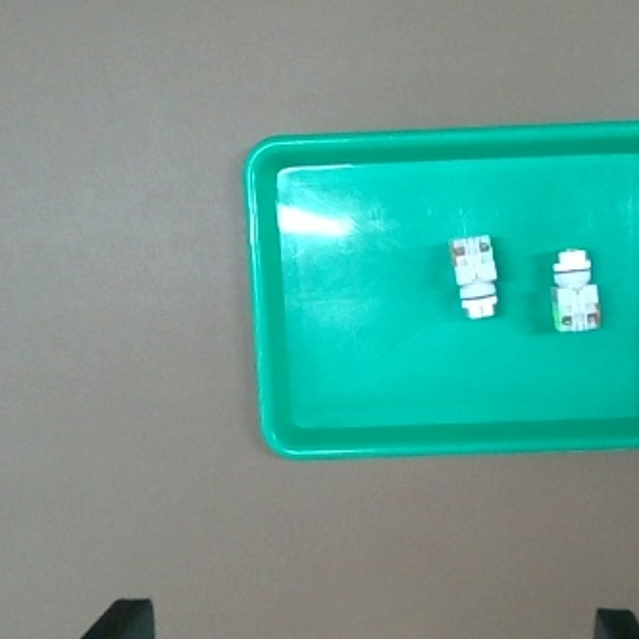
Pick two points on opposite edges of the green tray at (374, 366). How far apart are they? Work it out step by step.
Actual span ≈ 25.2 cm
Edges: (462, 130), (476, 451)
Span in the image = √((476 − 462)² + (451 − 130)²) = 321 px
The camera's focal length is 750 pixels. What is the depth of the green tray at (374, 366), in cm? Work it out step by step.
Depth = focal length × actual span ÷ span in the image = 750 × 25.2 ÷ 321 = 58.9 cm
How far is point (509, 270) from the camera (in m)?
0.603
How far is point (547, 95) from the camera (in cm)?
58.2
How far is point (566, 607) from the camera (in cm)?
64.5
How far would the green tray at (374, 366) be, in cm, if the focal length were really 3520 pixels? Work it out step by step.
Depth = focal length × actual span ÷ span in the image = 3520 × 25.2 ÷ 321 = 276.3 cm
